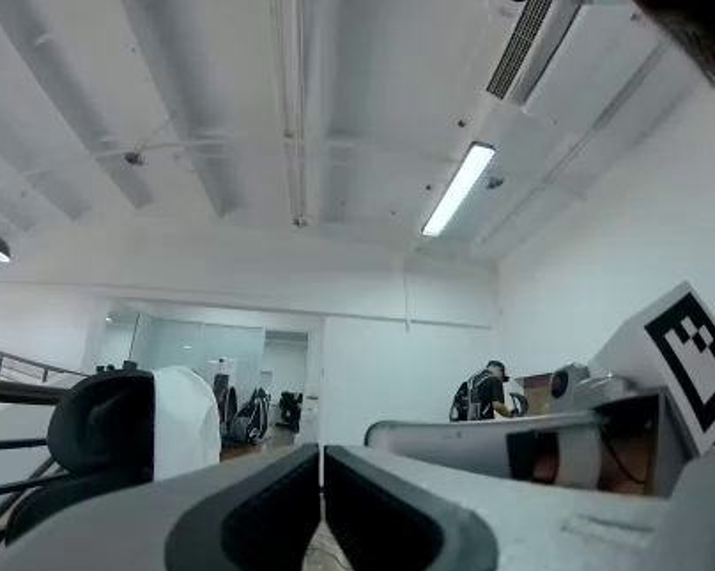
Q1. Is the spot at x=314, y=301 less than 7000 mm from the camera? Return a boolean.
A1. True

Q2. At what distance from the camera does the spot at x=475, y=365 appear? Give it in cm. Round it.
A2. Seen from the camera, the spot at x=475, y=365 lies at a depth of 326 cm.

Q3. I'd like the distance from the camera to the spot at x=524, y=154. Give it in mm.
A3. The camera sees the spot at x=524, y=154 at a depth of 2212 mm.

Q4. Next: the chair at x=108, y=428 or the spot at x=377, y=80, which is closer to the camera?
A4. Between the chair at x=108, y=428 and the spot at x=377, y=80, the lens is nearest to the chair at x=108, y=428.

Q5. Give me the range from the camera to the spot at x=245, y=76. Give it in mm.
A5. The depth of the spot at x=245, y=76 is 1907 mm.

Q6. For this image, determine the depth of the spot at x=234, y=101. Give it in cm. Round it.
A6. Along the camera's viewing axis, the spot at x=234, y=101 is 211 cm out.

